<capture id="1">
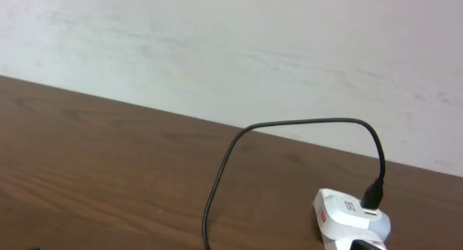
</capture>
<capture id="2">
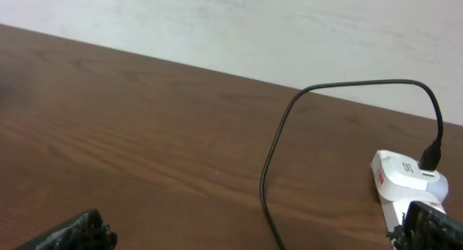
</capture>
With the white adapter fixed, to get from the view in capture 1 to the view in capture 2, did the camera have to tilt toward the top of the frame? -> No.
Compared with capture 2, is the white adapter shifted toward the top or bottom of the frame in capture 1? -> Bottom.
